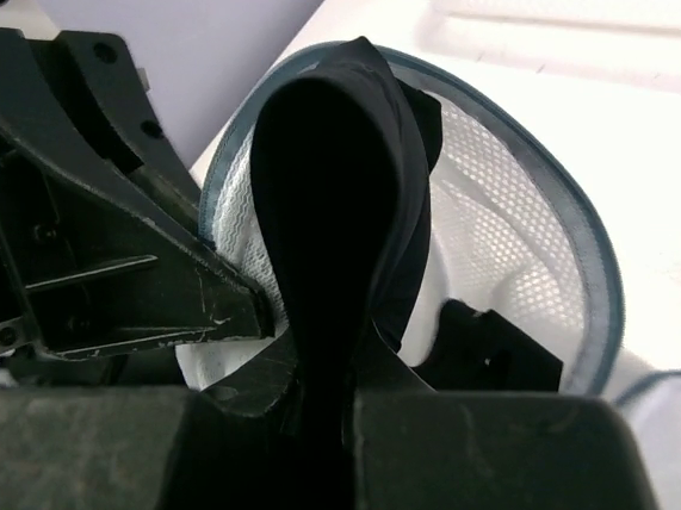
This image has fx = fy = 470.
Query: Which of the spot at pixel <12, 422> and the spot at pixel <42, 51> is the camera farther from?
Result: spot at pixel <42, 51>
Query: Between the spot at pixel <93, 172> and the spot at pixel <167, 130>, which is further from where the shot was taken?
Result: spot at pixel <167, 130>
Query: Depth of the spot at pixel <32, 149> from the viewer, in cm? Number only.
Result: 12.9
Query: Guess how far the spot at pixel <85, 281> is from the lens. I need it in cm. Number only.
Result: 14.3
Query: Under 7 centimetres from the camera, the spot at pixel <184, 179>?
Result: No
